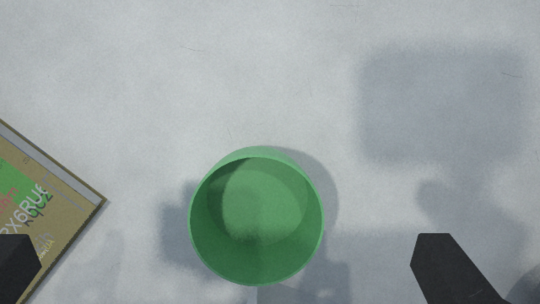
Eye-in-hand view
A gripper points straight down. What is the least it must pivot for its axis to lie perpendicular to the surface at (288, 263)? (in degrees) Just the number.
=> 90
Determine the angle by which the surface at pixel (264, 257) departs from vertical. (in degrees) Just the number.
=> 2
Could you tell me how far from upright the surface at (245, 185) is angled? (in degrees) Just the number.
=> 90
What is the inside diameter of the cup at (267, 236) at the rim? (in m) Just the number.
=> 0.059
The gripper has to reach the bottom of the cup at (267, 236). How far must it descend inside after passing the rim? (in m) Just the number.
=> 0.040
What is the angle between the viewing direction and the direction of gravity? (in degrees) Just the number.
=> 8
